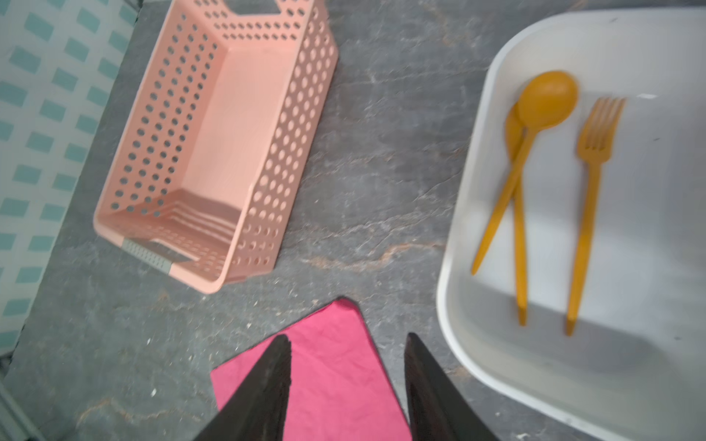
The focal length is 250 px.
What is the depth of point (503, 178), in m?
0.223
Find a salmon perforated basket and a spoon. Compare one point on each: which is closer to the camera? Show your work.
Salmon perforated basket: at (282, 153), depth ~ 24.9 cm
Spoon: at (546, 99), depth ~ 21.1 cm
Depths: 21.1 < 24.9
Closer: spoon
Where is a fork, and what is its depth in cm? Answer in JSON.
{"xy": [596, 153], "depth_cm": 20.3}
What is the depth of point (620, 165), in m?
0.201
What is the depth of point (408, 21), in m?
0.288
